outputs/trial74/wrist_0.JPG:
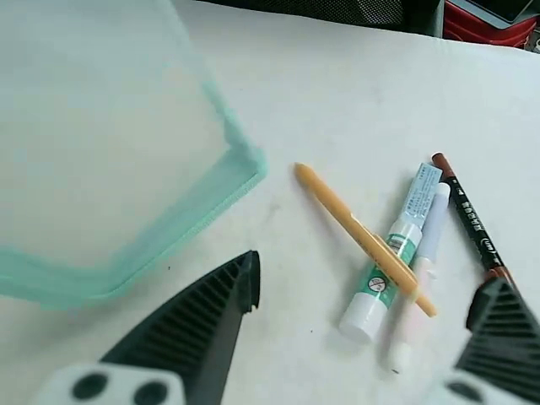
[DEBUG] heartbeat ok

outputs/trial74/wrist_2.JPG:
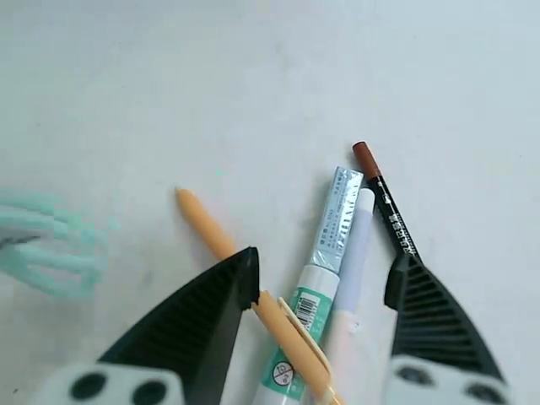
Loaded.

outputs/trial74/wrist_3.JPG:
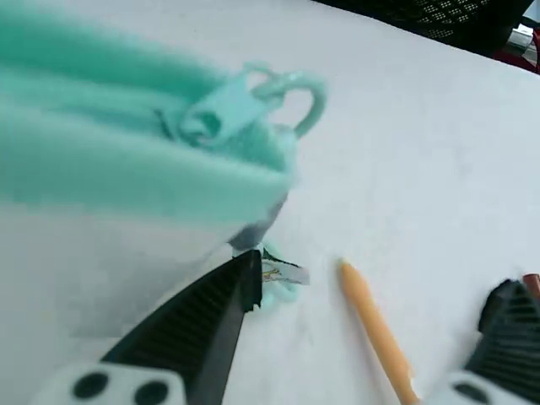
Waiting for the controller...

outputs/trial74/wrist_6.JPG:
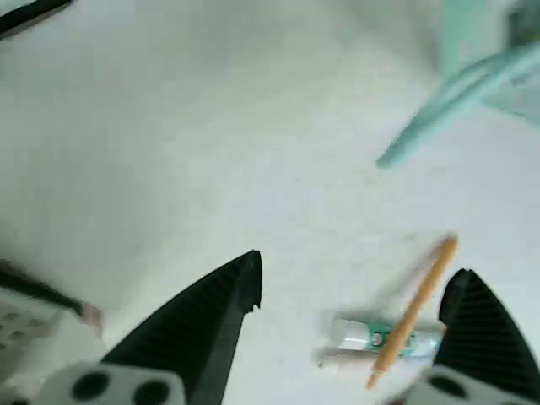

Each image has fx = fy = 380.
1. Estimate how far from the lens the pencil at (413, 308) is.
29.4 centimeters
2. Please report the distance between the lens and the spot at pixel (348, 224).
28.2 centimeters
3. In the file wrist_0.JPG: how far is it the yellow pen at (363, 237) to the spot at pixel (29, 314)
19.6 centimeters
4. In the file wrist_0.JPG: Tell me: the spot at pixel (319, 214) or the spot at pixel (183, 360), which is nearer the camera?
the spot at pixel (183, 360)
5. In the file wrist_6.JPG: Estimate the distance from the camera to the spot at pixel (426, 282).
30.3 centimeters
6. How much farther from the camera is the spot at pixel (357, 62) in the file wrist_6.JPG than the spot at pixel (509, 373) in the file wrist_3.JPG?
18.3 centimeters
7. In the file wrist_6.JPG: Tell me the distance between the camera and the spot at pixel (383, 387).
32.3 centimeters
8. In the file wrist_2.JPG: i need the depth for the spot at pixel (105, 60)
24.4 centimeters
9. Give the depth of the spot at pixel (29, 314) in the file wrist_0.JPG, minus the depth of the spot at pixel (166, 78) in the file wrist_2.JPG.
-3.3 centimeters
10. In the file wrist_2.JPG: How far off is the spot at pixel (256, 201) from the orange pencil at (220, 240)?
3.4 centimeters
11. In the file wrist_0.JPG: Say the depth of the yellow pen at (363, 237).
23.4 centimeters
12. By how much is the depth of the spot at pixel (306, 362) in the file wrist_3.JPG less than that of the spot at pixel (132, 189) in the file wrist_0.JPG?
8.0 centimeters
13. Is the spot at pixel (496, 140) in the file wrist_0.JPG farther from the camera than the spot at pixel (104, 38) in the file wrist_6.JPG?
yes
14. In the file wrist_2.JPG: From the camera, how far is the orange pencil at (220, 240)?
20.0 centimeters
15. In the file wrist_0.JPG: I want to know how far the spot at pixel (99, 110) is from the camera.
30.8 centimeters
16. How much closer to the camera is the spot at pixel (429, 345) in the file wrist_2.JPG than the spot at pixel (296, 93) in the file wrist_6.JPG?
16.0 centimeters
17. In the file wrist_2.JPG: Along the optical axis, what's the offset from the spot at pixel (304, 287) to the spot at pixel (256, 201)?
3.3 centimeters
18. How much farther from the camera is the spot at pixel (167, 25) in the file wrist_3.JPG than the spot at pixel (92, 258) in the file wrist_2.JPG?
8.0 centimeters
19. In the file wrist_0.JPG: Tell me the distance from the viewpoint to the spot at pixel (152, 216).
26.2 centimeters
